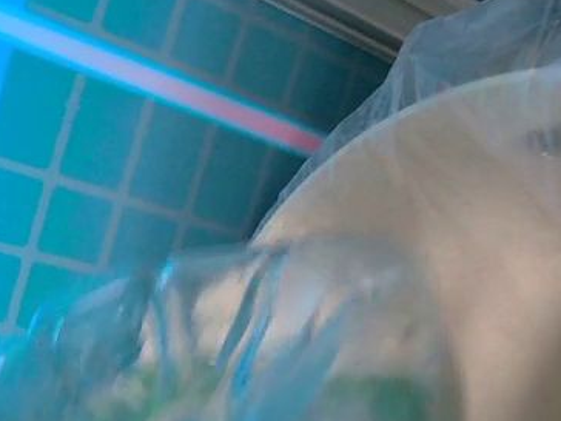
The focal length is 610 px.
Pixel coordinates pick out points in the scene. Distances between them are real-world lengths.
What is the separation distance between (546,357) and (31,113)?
25.0 centimetres

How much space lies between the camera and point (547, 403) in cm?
27.6

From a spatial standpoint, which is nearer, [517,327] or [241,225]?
[517,327]

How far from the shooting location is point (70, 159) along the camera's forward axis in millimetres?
278

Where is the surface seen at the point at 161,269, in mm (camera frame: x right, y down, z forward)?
(-60, 30, 300)

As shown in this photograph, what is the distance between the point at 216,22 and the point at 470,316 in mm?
183

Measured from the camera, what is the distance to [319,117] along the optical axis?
33.9 centimetres

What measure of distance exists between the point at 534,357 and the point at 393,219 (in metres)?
0.101

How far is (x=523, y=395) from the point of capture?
0.894 ft

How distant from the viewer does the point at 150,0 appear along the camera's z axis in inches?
11.36

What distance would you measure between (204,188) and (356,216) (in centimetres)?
11.6

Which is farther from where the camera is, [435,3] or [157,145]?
[435,3]

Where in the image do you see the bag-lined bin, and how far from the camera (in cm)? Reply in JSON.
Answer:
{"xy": [524, 272], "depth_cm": 24.0}

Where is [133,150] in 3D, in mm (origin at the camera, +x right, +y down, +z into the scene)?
(-72, -29, 292)

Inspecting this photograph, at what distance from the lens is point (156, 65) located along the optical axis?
0.293 metres

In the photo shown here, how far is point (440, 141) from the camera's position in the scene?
7.43 inches

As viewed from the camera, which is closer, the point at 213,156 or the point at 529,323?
the point at 529,323

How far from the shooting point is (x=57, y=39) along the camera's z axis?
0.887 ft
